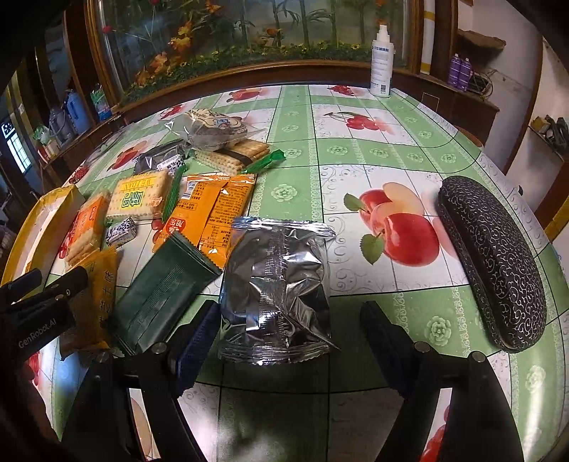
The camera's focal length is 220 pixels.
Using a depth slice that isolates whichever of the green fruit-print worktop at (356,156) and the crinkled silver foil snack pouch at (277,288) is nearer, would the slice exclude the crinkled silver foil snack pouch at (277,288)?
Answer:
No
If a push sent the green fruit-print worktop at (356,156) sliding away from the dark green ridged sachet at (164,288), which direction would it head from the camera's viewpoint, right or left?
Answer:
Right
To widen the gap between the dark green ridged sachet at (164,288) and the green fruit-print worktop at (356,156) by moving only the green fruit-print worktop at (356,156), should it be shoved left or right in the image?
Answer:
Right
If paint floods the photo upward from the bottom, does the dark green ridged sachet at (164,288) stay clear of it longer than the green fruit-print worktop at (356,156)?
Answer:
No
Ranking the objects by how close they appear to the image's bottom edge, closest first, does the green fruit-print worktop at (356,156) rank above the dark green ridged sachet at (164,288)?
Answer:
No
